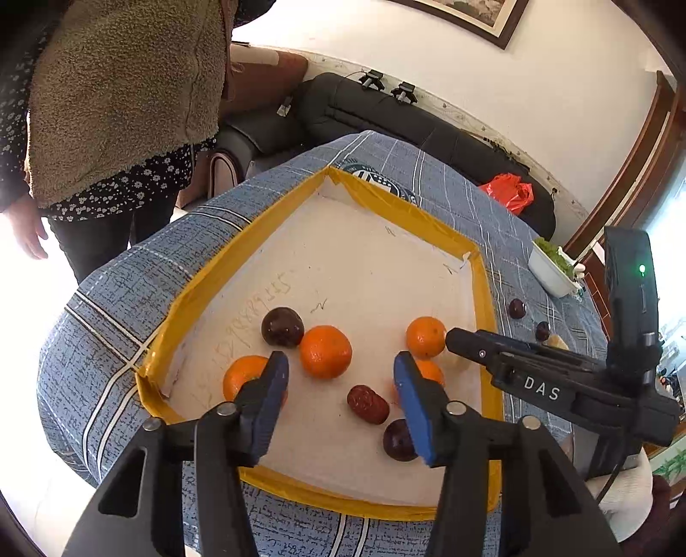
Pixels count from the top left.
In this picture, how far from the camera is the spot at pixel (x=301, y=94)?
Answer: 129.6 centimeters
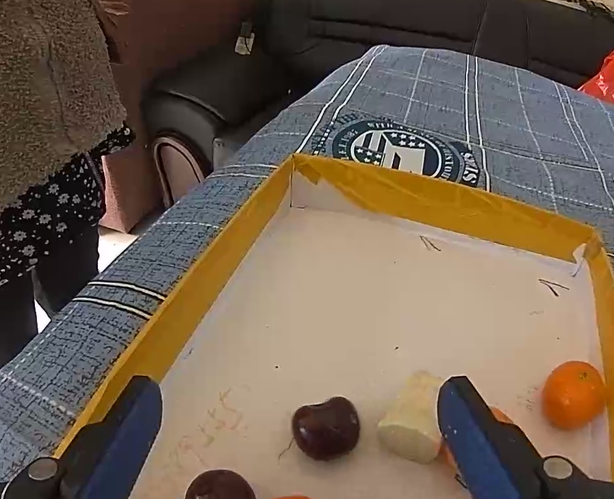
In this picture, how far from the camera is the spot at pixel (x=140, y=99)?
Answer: 121.7 centimeters
